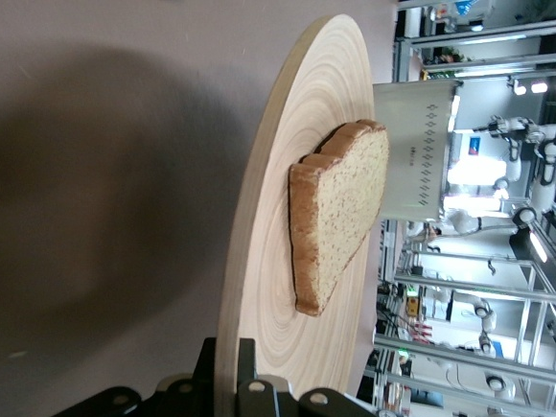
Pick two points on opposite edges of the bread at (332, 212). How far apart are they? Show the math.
Physical size ≈ 12.8 cm
Edge pixels: (322, 311), (342, 125)
Apparent size = √((342 - 322)² + (311 - 125)²) = 187 px
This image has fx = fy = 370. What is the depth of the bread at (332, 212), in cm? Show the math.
Depth = focal length × physical size / apparent size = 370 × 12.8 / 187 = 25.3 cm
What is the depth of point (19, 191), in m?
0.157
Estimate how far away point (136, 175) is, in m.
0.218
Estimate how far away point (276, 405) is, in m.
0.108
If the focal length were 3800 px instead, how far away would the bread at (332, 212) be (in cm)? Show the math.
Depth = focal length × physical size / apparent size = 3800 × 12.8 / 187 = 260.1 cm
